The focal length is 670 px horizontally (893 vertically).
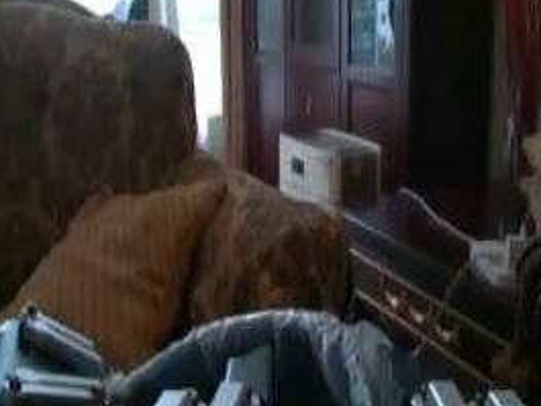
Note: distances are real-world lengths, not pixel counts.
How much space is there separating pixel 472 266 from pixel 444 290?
0.105 m

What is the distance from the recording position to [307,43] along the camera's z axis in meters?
3.209

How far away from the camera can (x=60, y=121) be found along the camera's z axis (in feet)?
5.524

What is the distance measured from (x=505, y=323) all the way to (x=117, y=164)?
100.6cm

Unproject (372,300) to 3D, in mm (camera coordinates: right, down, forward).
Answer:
(313, 223, 2048)

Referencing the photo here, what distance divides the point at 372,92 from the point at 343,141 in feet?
0.978

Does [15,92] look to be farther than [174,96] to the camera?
No

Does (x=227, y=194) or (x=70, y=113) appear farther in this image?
(x=70, y=113)

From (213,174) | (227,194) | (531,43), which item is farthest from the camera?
(531,43)

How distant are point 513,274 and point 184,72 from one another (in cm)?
93.1

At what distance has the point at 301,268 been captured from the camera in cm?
131.8

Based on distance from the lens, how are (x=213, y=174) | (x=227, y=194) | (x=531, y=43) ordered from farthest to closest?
(x=531, y=43) → (x=213, y=174) → (x=227, y=194)

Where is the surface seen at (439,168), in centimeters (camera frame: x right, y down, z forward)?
(66.7, -10.6, 260.4)

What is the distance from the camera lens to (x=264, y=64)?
3.710 meters

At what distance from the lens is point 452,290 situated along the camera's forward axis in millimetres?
1697

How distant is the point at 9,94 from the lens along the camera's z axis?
163.9 centimetres

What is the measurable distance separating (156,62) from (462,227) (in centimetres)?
98.9

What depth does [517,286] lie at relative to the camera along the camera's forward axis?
1.398m

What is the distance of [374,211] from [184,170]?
2.196 ft

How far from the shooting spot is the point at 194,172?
1.742 m

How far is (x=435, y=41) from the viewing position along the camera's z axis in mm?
2511

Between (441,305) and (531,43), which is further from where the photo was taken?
(531,43)

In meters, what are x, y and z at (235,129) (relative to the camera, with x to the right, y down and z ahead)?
(-0.211, -0.340, 4.024)
